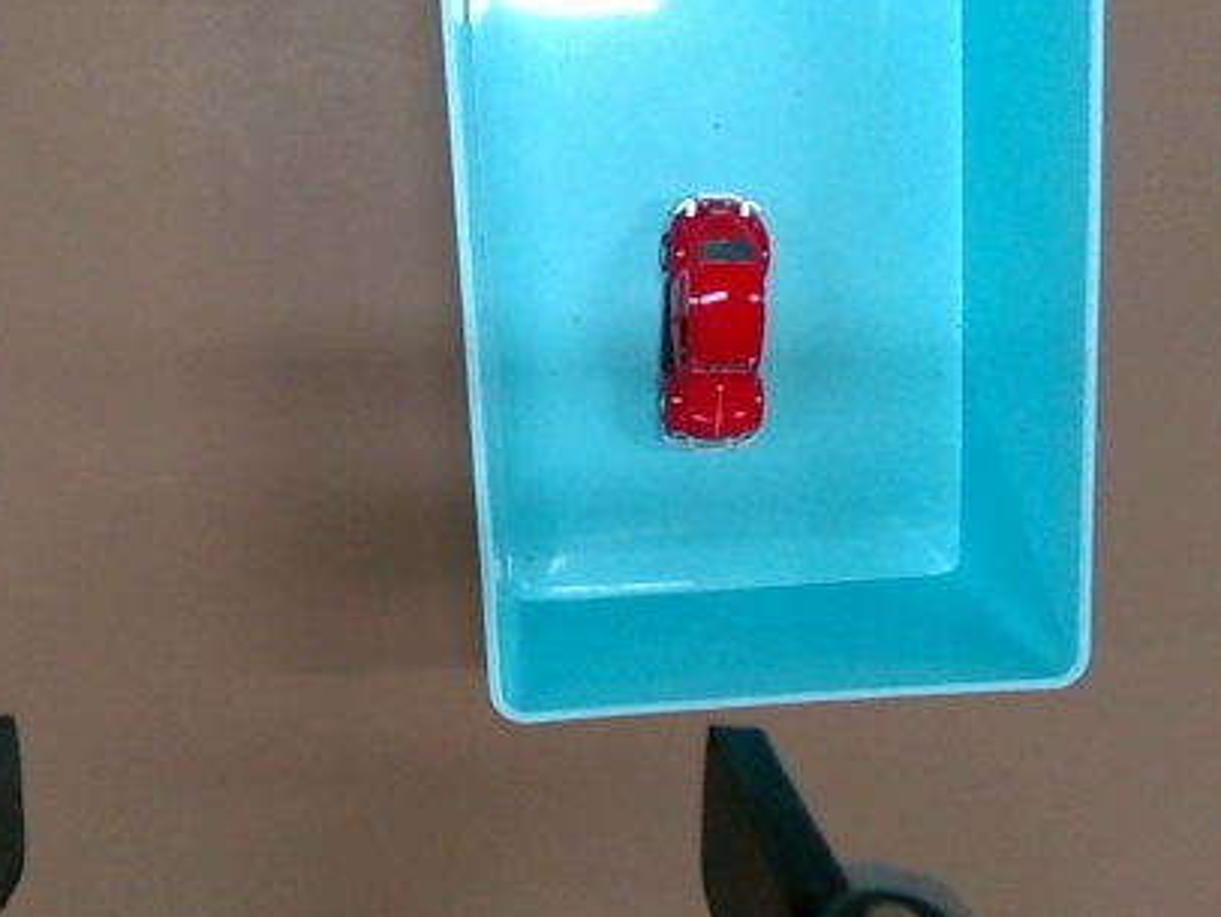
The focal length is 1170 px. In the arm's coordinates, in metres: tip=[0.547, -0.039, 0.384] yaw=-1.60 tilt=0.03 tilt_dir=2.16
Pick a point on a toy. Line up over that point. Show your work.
Toy: at (720, 239)
Where the gripper would land: (438, 350)
Offset right in the image ≈ 0.125 m
Offset up in the image ≈ 0.053 m
Image right, in the arm's axes = (cos(yaw), sin(yaw)) = (cos(-1.60), sin(-1.60)) = (-0.029, -1.000)
Image up, in the arm's axes = (-sin(yaw), cos(yaw)) = (1.000, -0.029)
Move = offset right · image right + offset up · image up = 0.125 · (-0.029, -1.000) + 0.053 · (1.000, -0.029) = (0.049, -0.127) m
Goal = tip + move = (0.547, -0.039) + (0.049, -0.127) = (0.596, -0.166) m
Length of the move = √(0.049² + (-0.127)²) = 0.136 m
Lined up before the move (within 0.02 m)? 0.136 ≥ 0.02, so no
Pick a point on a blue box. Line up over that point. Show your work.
Blue box: at (846, 49)
Where the gripper would land: (438, 350)
Offset right in the image ≈ 0.186 m
Offset up in the image ≈ 0.135 m
Image right, in the arm's axes = (cos(yaw), sin(yaw)) = (cos(-1.60), sin(-1.60)) = (-0.029, -1.000)
Image up, in the arm's axes = (-sin(yaw), cos(yaw)) = (1.000, -0.029)
Move = offset right · image right + offset up · image up = 0.186 · (-0.029, -1.000) + 0.135 · (1.000, -0.029) = (0.130, -0.190) m
Goal = tip + move = (0.547, -0.039) + (0.130, -0.190) = (0.677, -0.229) m
Length of the move = √(0.130² + (-0.190)²) = 0.230 m
Lined up before the move (within 0.02 m)? 0.230 ≥ 0.02, so no
